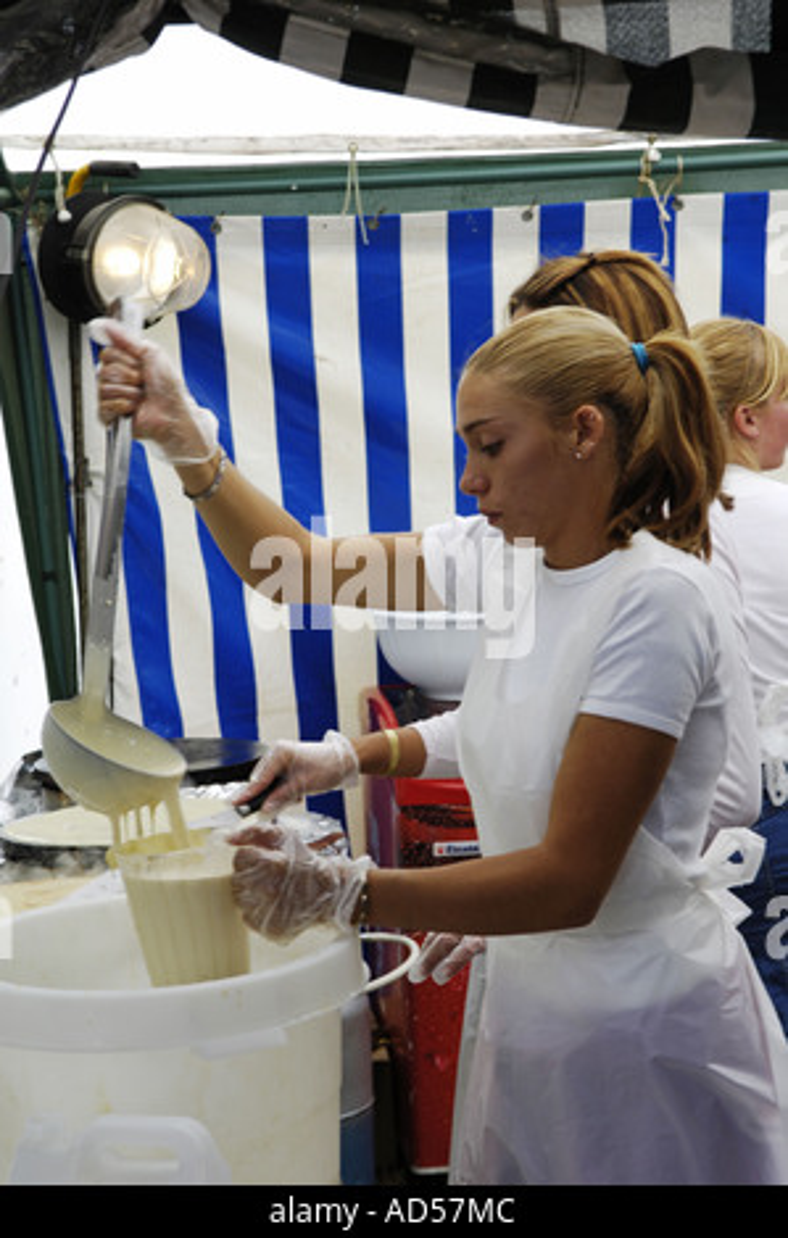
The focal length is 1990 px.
Seen from the camera, the clear plastic glove at [151, 396] lies at a depth of 1.91 metres.
In the comparison between the spot at pixel [776, 952] and the long metal ladle, the closer to the camera is the long metal ladle.
The distance from the ladle bowl at [109, 759] to the spot at pixel [594, 638] is 0.45 metres.
